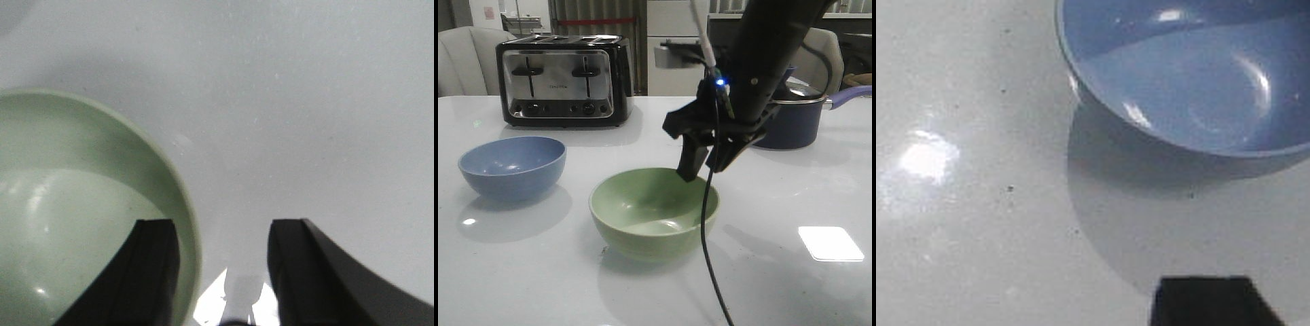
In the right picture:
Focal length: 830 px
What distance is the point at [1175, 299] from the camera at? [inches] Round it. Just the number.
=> 4
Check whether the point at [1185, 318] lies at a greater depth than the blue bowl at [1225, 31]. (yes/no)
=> No.
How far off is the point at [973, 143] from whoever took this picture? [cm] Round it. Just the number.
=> 37
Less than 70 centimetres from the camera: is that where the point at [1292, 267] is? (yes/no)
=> Yes.
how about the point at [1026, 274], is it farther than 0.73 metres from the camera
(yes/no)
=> No.
